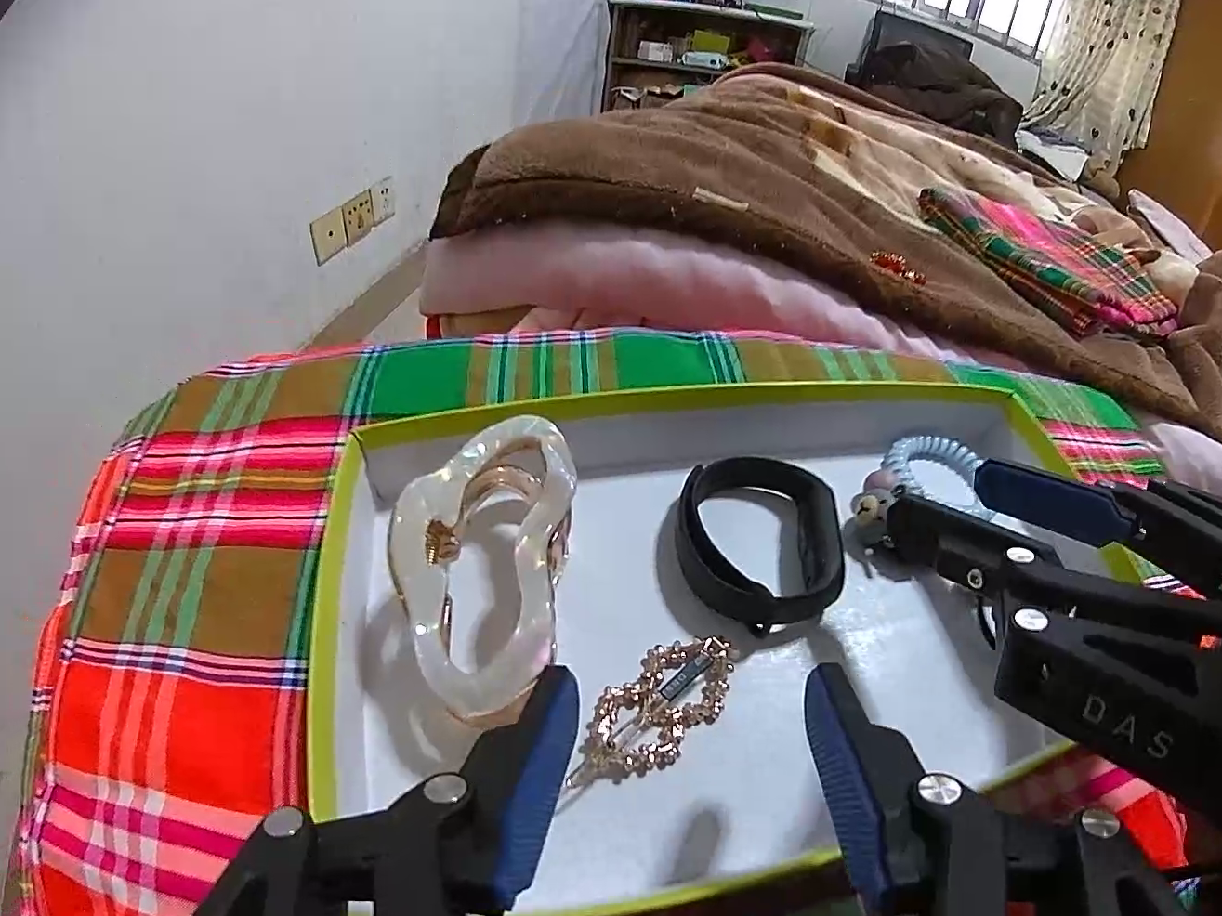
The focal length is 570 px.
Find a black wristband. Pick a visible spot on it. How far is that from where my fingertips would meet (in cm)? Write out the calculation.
Where the fingertips would meet: at (687, 680), depth ≈ 13.1 cm
Black wristband: at (720, 586), depth ≈ 16.9 cm
Ahead = object depth − fingertip depth = 16.9 − 13.1 = 3.8 cm
Right of the fingertips ≈ 1.0 cm
Down from the fingertips ≈ -1.8 cm
Total distance = √(ahead² + right² + down²) = √(3.8² + 1.0² + (-1.8)²) = 4.3 cm
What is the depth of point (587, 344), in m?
0.252
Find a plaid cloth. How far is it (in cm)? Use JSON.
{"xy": [1086, 284], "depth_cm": 45.6}
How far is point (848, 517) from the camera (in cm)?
21.2
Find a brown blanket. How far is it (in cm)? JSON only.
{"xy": [781, 163], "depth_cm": 46.9}
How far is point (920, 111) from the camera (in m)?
1.493
